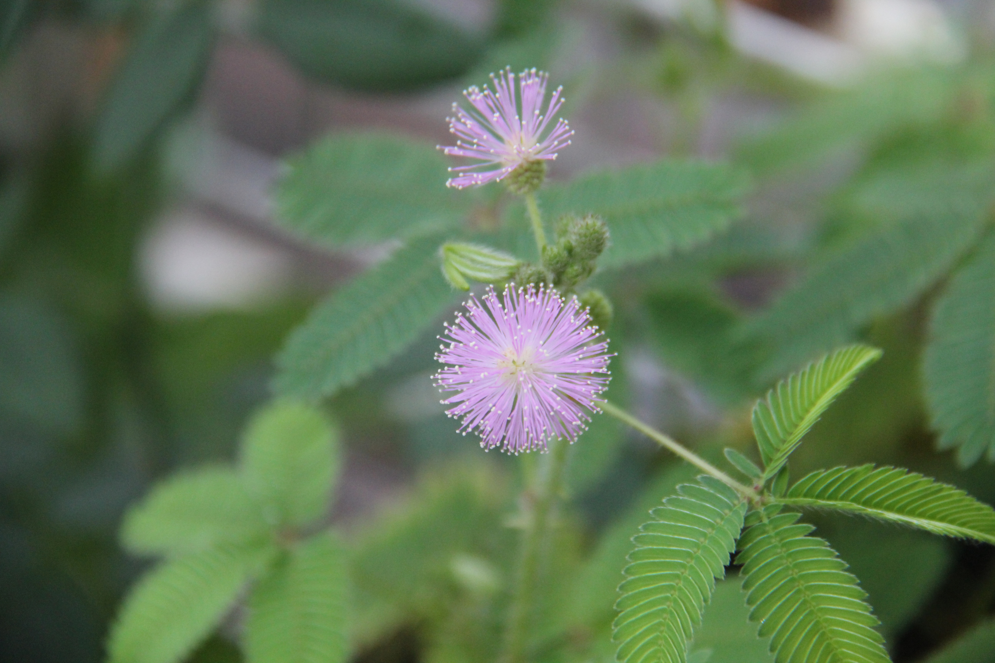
Q: The green plant stem near column 677, row 448 or the compound fern-like leaf near column 365, row 322, which one's closer?
A: the green plant stem
B: the compound fern-like leaf
A: A
Q: What is the range offset of the spot at column 352, row 317 behind the pink puffball flower near column 523, row 368?
A: 3.1 cm
B: 9.3 cm
C: 5.4 cm
D: 16.2 cm
A: A
Q: Answer this for the image: the spot at column 393, row 208 closer to the camera than the spot at column 896, row 406?
A: No
B: Yes
A: B
Q: How far is the spot at column 331, row 557 from me, looking through this camera?
A: 15.7 cm
B: 67.1 cm
C: 32.4 cm
A: A
